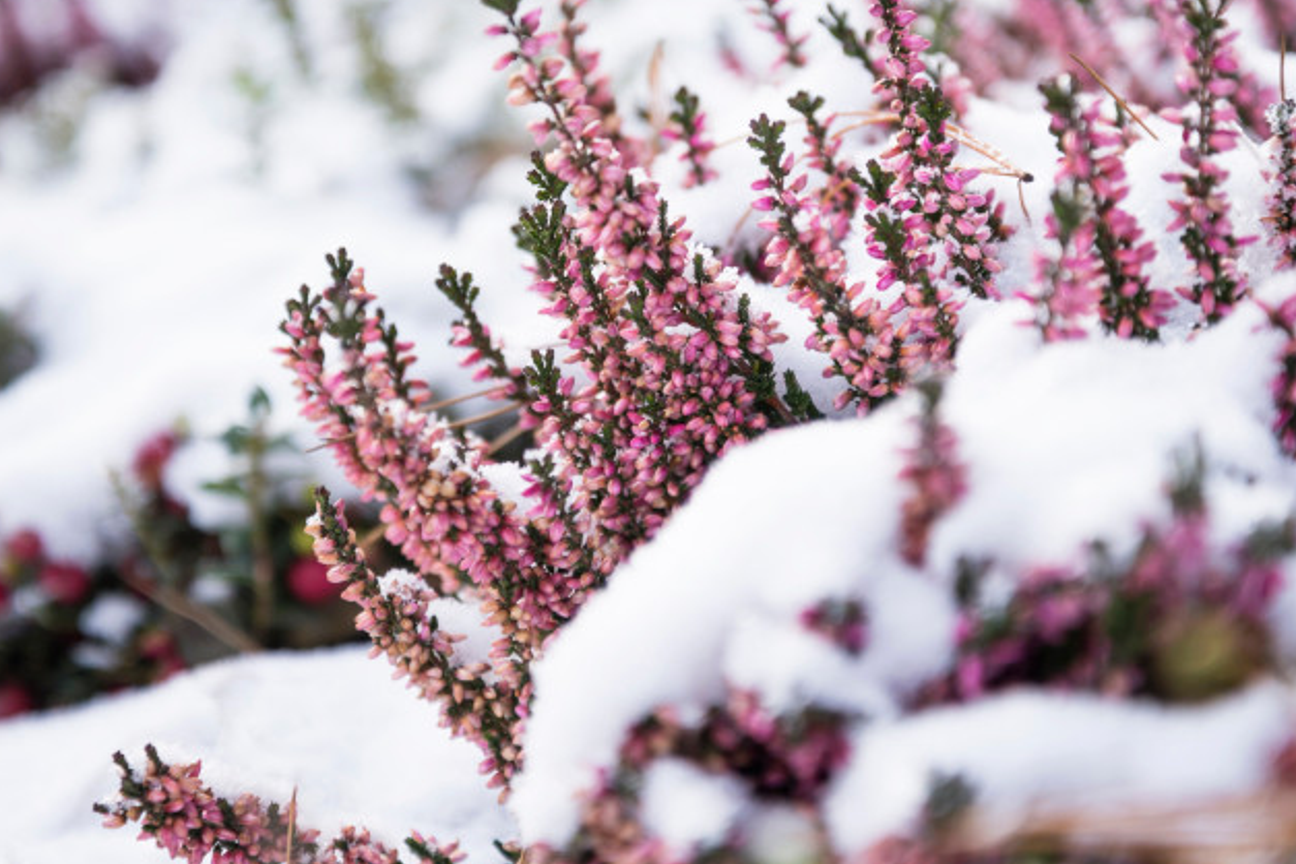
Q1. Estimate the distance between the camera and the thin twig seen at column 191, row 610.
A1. Around 13.7 inches.

